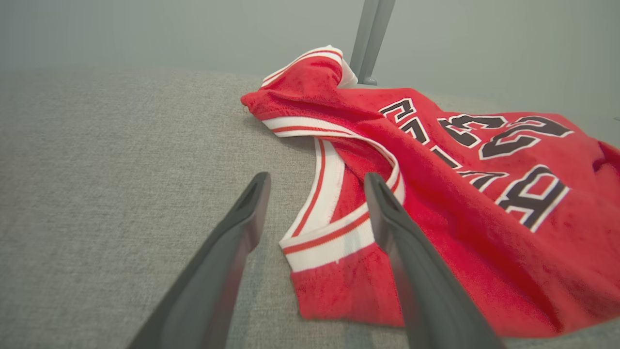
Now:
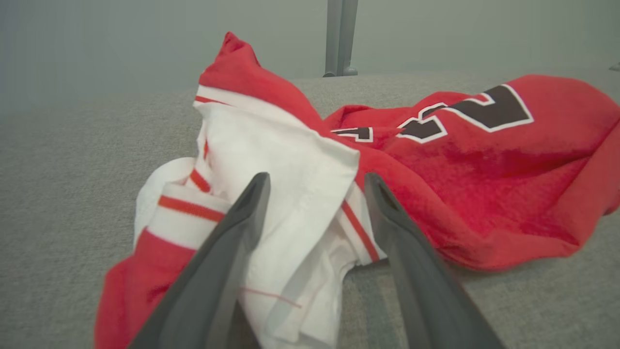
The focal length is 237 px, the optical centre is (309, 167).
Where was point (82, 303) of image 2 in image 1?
[132, 257]
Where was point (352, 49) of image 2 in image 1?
[376, 62]
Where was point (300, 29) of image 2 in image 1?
[331, 34]
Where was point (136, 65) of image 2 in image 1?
[166, 41]
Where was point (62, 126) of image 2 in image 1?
[103, 87]
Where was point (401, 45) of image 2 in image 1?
[423, 66]
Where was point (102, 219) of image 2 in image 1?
[151, 182]
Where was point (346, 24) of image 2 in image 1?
[375, 37]
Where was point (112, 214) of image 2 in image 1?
[160, 179]
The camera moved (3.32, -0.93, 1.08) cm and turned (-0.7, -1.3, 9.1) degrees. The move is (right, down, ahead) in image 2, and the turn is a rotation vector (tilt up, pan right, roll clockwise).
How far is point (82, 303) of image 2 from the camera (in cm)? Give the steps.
Same point in image 1: (132, 257)
Lens distortion: too large to triangulate
Estimated depth: about 11.1 cm
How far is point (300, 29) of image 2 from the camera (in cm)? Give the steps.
Same point in image 1: (331, 34)
Lens distortion: small
With the camera's turn undone = (331, 34) rotated by (0.7, 1.3, -9.1) degrees = (315, 28)
Shift in x = 315 - 300 = 15 px
Pixels from centre = 315 - 309 = 6 px
Depth = (focal length * move right - pixels from centre * move ahead) / shift = (237 * 3.32 - 6 * 1.08) / 15 = (786.84 - 6.48) / 15 = 780.36 / 15 = 52.0 cm
